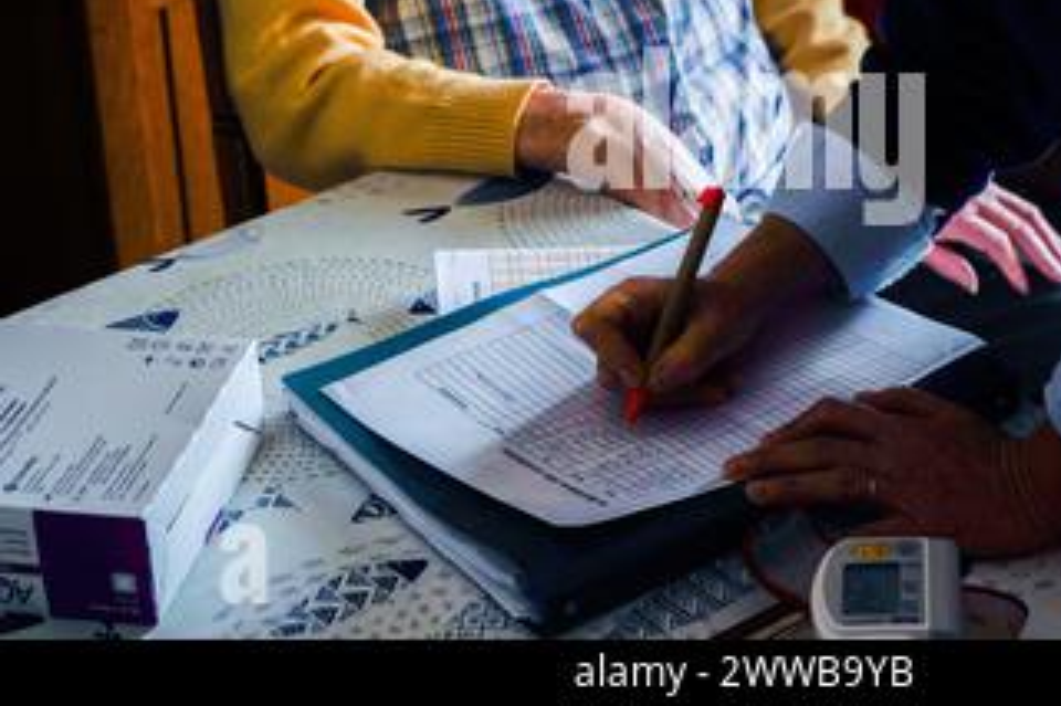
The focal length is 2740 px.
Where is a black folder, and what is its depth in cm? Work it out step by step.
Position in the image: (508, 531)
Edge pixels: (286, 386), (671, 578)
Apparent size = √((671 − 286)² + (578 − 386)²) = 430 px
Physical size ≈ 20.9 cm
Depth = focal length × physical size ÷ apparent size = 2740 × 20.9 ÷ 430 = 133.2 cm
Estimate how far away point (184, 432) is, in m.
1.352
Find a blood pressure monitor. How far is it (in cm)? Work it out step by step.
Position in the image: (890, 591)
Edge pixels: (813, 591), (959, 588)
Apparent size = √((959 − 813)² + (591 − 588)²) = 146 px
Physical size ≈ 6.7 cm
Depth = focal length × physical size ÷ apparent size = 2740 × 6.7 ÷ 146 = 125.7 cm
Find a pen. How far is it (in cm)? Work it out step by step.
Position in the image: (678, 293)
Edge pixels: (628, 422), (717, 187)
Apparent size = √((717 − 628)² + (422 − 187)²) = 251 px
Physical size ≈ 13.7 cm
Depth = focal length × physical size ÷ apparent size = 2740 × 13.7 ÷ 251 = 149.6 cm
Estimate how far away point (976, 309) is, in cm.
192.4
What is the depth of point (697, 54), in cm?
214.0
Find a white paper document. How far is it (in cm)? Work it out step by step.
Position in the image: (581, 435)
Edge pixels: (363, 422), (973, 343)
Apparent size = √((973 − 363)² + (422 − 343)²) = 615 px
Physical size ≈ 32.7 cm
Depth = focal length × physical size ÷ apparent size = 2740 × 32.7 ÷ 615 = 145.7 cm
